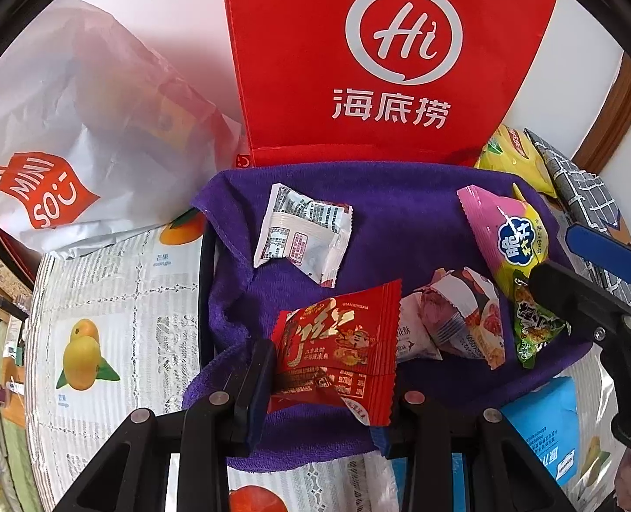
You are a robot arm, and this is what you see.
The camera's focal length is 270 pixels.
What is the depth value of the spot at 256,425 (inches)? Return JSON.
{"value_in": 2.7}
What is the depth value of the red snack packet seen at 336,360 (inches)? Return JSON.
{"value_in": 3.3}
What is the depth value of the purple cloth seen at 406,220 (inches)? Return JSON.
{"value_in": 9.0}
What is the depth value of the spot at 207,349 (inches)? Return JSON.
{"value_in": 5.5}
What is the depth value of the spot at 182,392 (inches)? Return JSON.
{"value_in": 5.9}
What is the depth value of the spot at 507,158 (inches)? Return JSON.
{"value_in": 9.6}
